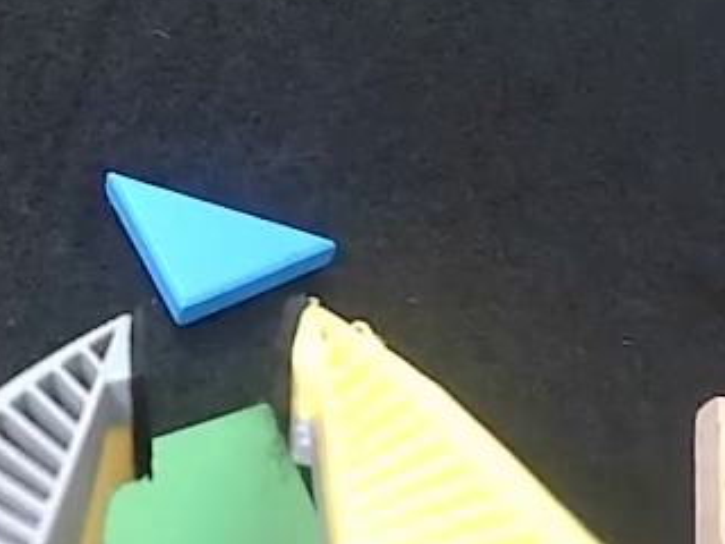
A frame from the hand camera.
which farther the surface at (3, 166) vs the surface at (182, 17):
The surface at (182, 17).
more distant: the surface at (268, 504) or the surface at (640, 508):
The surface at (640, 508).
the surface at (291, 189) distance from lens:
18.9 cm.
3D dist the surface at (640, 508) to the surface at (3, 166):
12.0 cm.
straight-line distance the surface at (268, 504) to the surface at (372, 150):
7.4 cm.
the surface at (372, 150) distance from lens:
19.7 cm.
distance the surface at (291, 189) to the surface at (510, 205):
4.1 cm.
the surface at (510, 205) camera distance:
19.8 cm.
